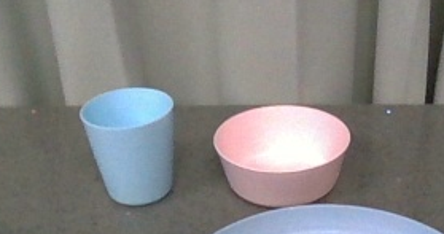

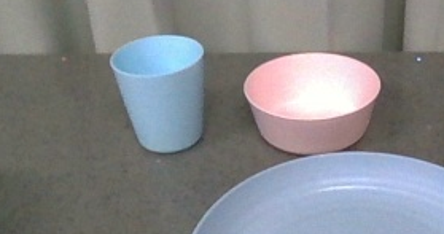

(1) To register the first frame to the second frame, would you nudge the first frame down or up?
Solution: Up
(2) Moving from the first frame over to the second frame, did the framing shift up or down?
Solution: Down
